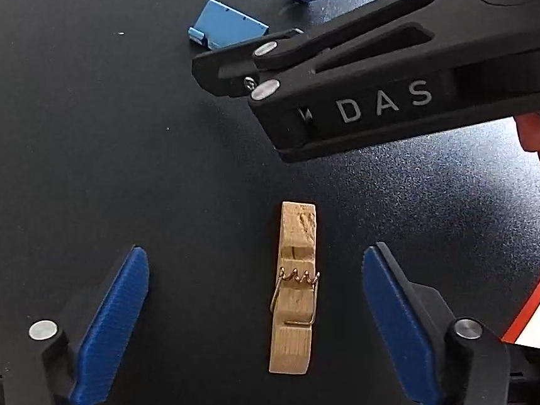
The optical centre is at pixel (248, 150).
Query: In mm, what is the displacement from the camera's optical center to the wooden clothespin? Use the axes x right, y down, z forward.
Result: (12, 43, 118)
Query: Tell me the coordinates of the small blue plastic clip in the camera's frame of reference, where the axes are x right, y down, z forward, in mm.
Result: (-14, -60, 163)
